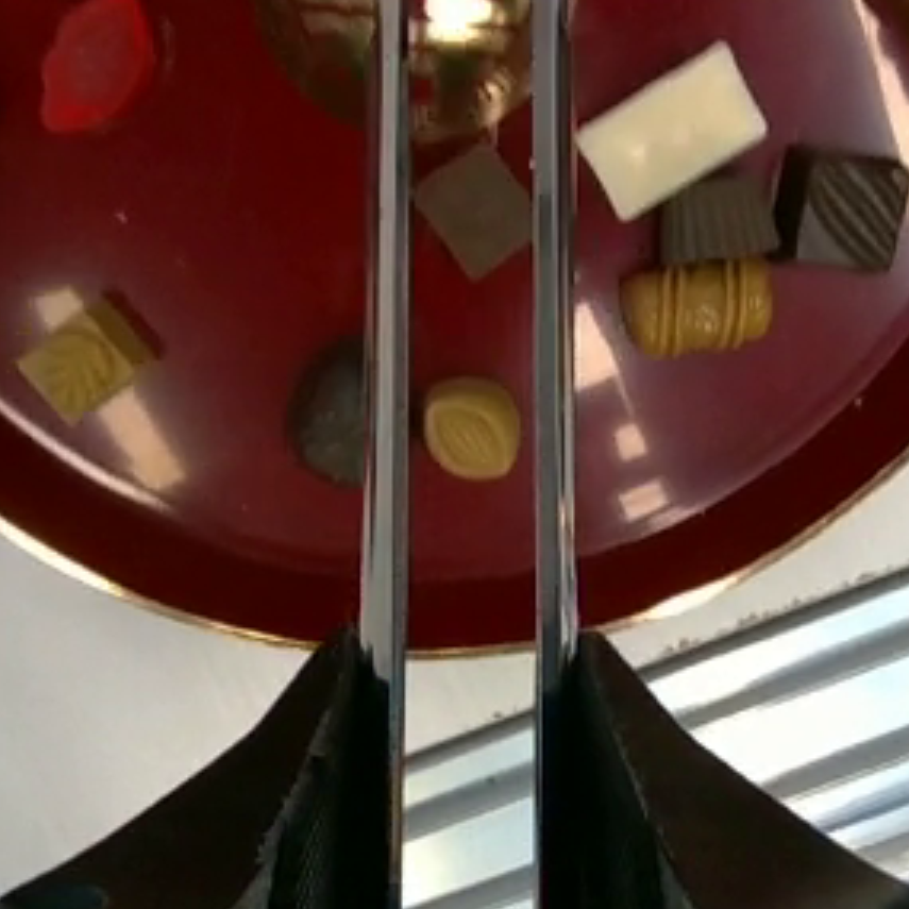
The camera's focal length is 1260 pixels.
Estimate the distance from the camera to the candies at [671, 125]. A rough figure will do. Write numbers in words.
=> Twenty-six centimetres
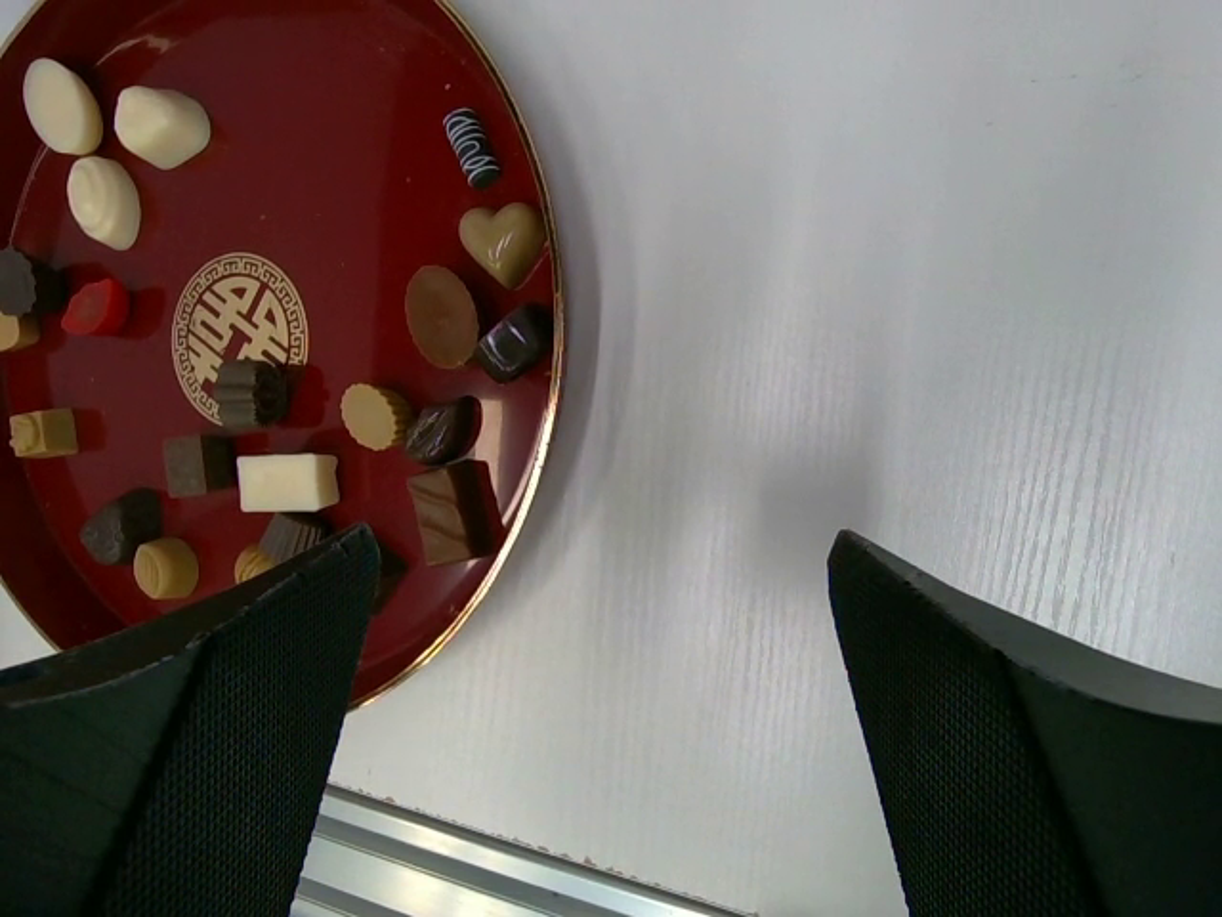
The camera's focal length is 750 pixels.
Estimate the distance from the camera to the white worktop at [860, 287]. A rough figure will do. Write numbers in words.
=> Twenty-three centimetres
